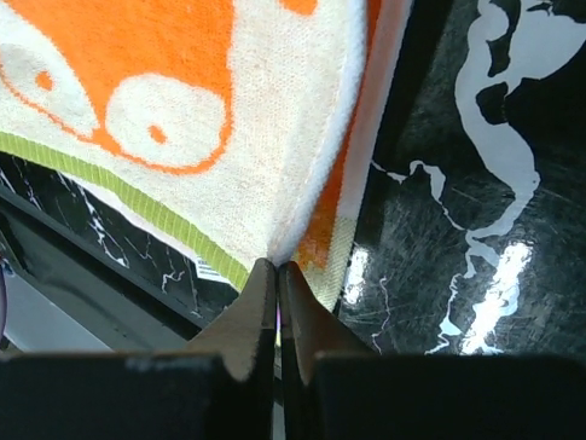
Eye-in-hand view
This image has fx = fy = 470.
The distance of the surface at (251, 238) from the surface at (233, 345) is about 9.8 centimeters.
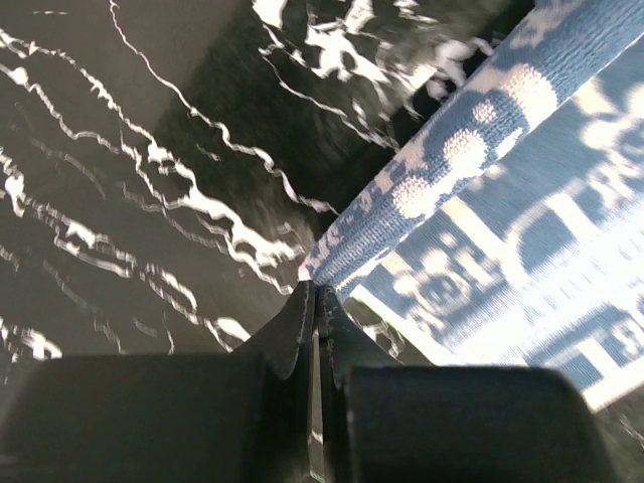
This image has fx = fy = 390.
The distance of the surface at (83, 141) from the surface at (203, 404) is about 19.5 centimeters.
